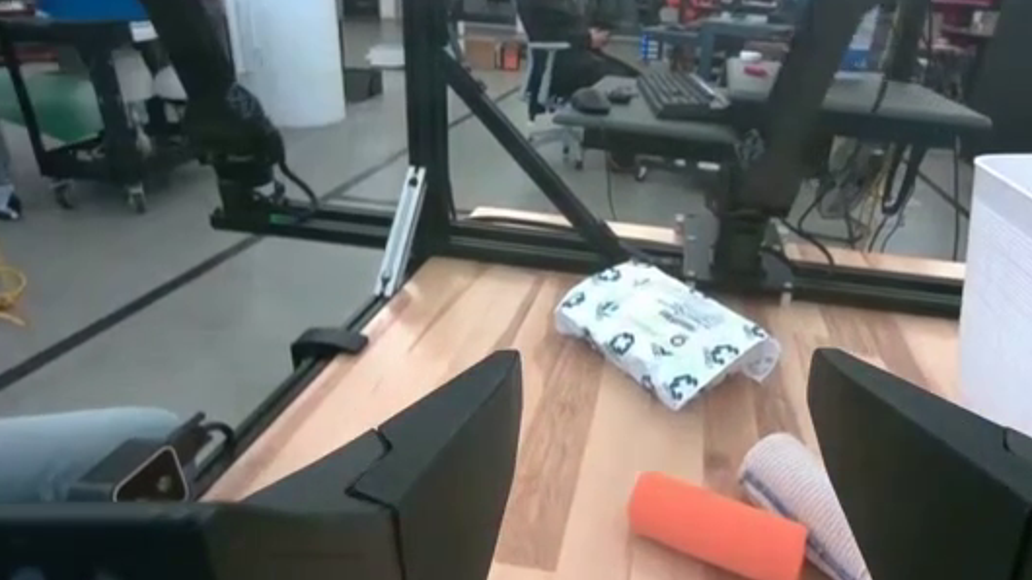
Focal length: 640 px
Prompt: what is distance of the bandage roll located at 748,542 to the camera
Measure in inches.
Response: 14.5 in

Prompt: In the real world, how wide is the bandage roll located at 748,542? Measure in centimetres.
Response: 3.8 cm

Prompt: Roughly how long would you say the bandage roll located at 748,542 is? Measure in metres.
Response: 0.105 m

